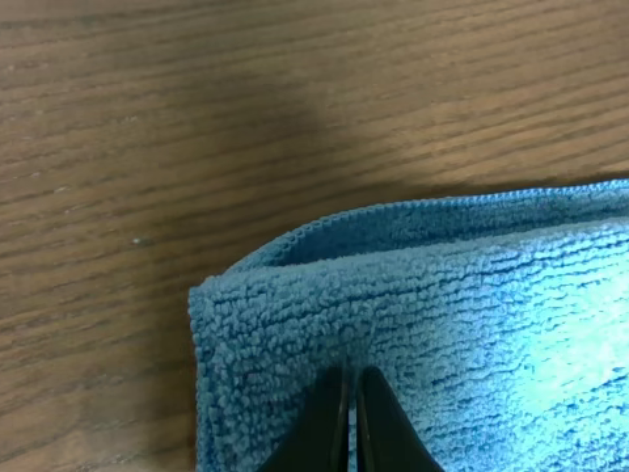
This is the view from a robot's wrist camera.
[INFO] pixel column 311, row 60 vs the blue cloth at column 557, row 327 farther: pixel column 311, row 60
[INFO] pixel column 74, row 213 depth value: 0.137 m
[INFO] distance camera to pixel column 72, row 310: 0.132 m
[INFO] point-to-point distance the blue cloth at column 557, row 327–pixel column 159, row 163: 0.132 m
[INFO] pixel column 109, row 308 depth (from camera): 0.133 m
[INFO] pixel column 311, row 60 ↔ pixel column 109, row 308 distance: 0.106 m
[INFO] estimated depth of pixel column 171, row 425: 0.128 m
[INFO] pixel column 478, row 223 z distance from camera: 0.138 m
